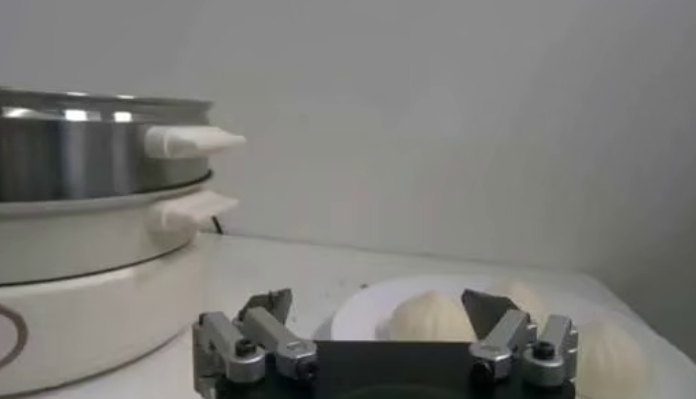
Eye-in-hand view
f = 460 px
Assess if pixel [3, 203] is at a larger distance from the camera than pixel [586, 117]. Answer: No.
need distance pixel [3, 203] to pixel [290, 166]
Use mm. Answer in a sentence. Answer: It comes to 458mm.
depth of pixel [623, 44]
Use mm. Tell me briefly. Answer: Approximately 609mm.
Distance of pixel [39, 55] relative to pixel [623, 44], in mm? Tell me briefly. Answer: 859mm
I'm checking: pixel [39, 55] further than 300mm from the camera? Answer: Yes.
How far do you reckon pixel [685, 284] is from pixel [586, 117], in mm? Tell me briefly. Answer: Around 300mm.
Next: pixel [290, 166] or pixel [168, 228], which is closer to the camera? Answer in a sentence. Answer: Pixel [168, 228] is the nearer one.
